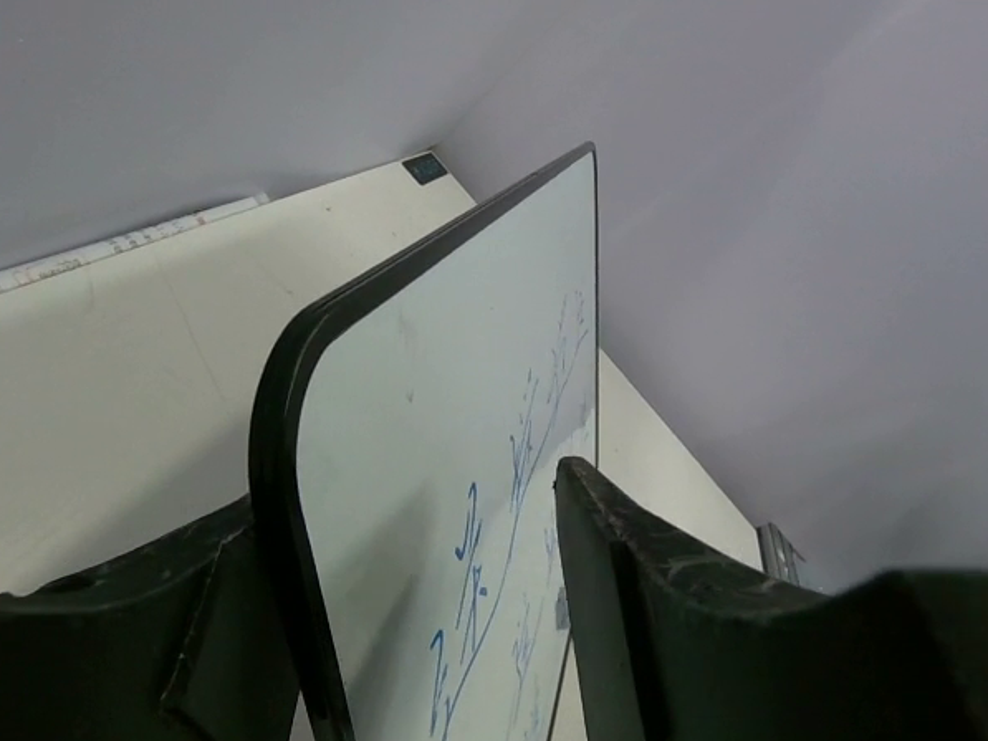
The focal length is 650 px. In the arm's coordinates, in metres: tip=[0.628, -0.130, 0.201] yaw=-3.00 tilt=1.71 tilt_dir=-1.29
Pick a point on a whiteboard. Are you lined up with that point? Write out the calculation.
Whiteboard: pixel (424, 397)
Going straight down, the gripper lands at: (111, 717)
Error right in the picture ≈ -0.019 m, ignoring height (the point only appears right of the landing spot because of the viewpoint)
Error up in the picture ≈ -0.005 m, ignoring height (the point only appears above the landing spot because of the viewpoint)
Picture right, in the arm's axes = (cos(yaw), sin(yaw)) = (cos(-3.00), sin(-3.00)) = (-0.990, -0.141)
Picture up, in the arm's axes = (-sin(yaw), cos(yaw)) = (0.141, -0.990)
Move = error right · picture right + error up · picture up = -0.019 · (-0.990, -0.141) + (-0.005) · (0.141, -0.990) = (0.018, 0.008) m
New position = tip + move = (0.628, -0.130) + (0.018, 0.008) = (0.646, -0.122) m
Distance to move = √(0.018² + 0.008²) = 0.01970 m
Lined up (within 0.02 m)? 0.01970 < 0.02, so yes
